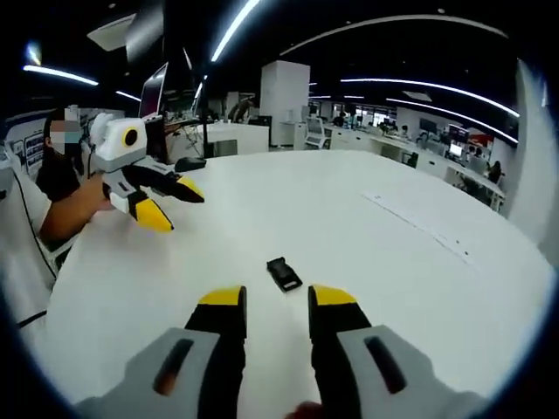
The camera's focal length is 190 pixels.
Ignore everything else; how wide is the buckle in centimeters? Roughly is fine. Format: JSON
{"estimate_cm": 2}
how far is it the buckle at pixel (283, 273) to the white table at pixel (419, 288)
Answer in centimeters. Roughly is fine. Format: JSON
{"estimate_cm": 16}
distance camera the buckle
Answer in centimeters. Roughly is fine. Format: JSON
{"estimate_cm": 17}
